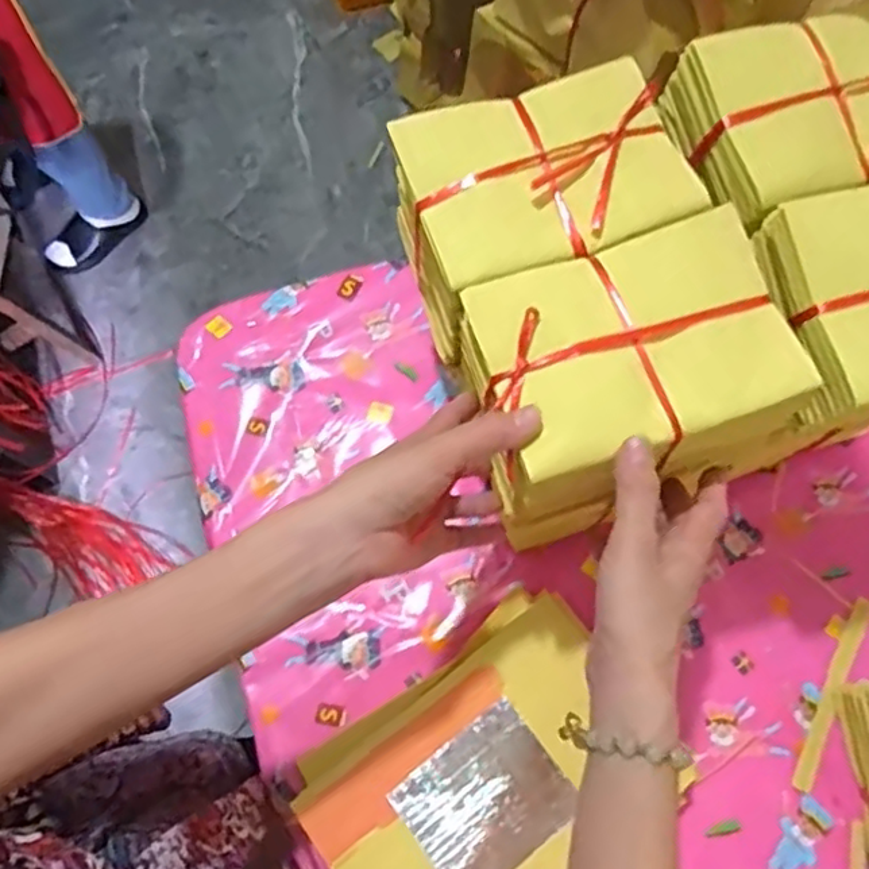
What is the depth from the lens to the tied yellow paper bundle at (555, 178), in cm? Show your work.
Opposite edges: (406, 252), (657, 113)
Real size parallel to the image plane ≈ 18.6 cm
Apparent size = √((657 - 406)² + (252 - 113)²) = 287 px
Focal length ≈ 770 px
Distance = focal length × real size / apparent size = 770 × 18.6 / 287 = 49.9 cm
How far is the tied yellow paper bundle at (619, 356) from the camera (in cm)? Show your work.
Opposite edges: (491, 474), (817, 369)
Real size parallel to the image plane ≈ 20.7 cm
Apparent size = √((817 - 491)² + (474 - 369)²) = 342 px
Distance = focal length × real size / apparent size = 770 × 20.7 / 342 = 46.6 cm
